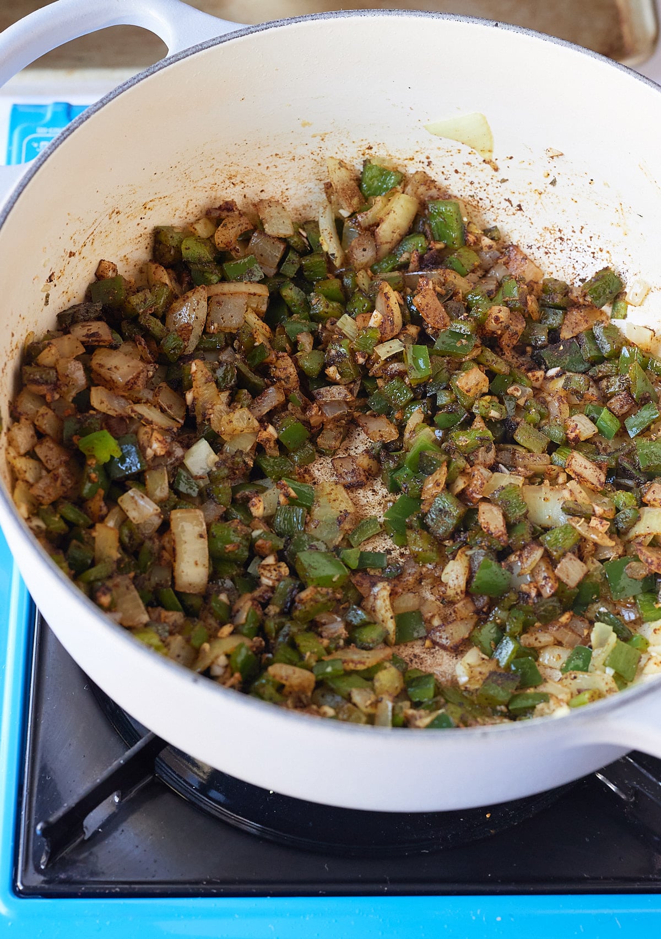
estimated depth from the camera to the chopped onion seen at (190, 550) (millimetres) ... 468
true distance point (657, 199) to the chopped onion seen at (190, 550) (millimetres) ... 247
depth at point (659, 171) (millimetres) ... 512
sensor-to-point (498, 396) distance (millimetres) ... 533
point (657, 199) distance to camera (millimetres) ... 520
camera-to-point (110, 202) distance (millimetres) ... 498
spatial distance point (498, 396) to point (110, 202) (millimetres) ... 183
